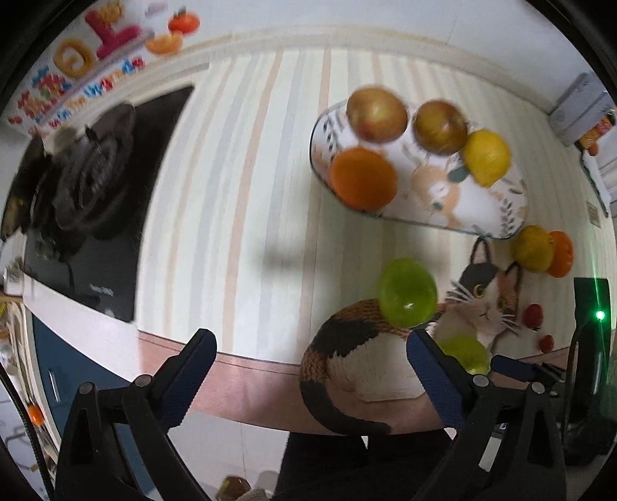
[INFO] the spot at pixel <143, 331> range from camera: 0.242 metres
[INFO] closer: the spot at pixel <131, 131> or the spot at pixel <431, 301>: The spot at pixel <431, 301>
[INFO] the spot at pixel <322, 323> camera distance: 0.227 metres
